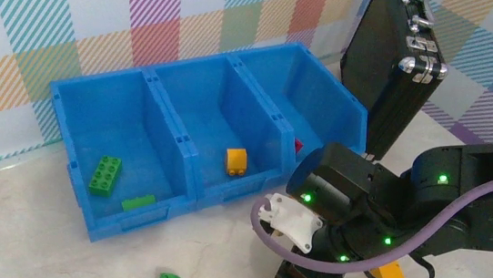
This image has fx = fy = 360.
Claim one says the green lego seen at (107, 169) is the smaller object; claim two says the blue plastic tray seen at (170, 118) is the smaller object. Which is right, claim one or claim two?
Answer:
claim one
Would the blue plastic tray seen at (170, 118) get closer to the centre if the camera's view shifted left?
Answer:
yes
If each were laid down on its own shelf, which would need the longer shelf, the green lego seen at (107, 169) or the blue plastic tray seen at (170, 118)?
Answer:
the blue plastic tray
